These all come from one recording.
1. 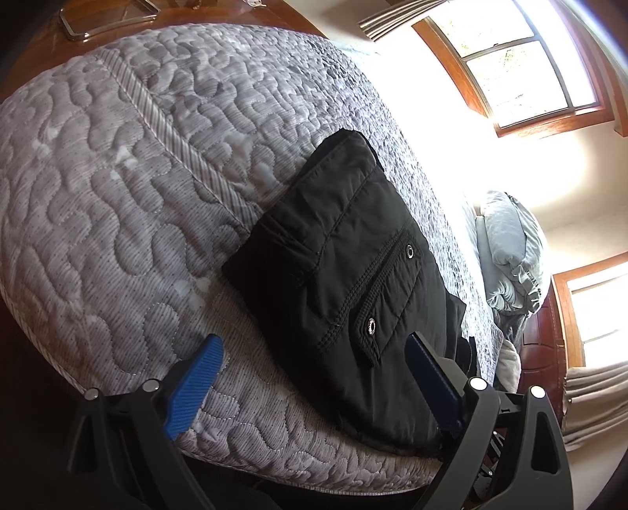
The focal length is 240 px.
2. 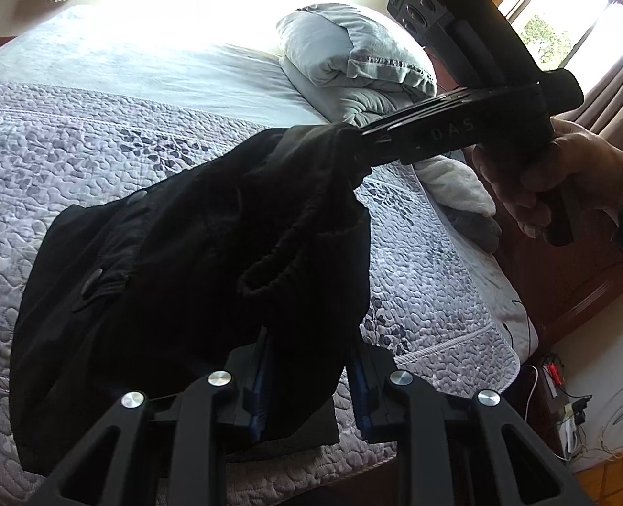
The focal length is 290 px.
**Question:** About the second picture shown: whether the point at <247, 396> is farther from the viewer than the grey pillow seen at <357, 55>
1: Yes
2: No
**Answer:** 2

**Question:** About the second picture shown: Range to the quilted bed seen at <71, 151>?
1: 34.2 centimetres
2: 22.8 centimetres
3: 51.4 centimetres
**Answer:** 1

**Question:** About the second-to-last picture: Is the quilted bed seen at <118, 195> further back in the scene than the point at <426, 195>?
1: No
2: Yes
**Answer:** 1

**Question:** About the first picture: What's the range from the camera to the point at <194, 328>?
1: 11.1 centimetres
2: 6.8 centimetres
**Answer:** 1

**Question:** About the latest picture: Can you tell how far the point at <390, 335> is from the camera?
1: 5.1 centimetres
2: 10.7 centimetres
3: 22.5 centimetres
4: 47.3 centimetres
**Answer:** 4

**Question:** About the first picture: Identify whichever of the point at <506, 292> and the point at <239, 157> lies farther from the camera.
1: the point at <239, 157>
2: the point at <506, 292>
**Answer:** 2

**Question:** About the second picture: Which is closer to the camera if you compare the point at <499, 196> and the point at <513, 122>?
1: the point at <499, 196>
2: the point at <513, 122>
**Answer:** 2

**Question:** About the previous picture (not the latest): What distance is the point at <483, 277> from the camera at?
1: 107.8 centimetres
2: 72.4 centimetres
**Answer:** 1

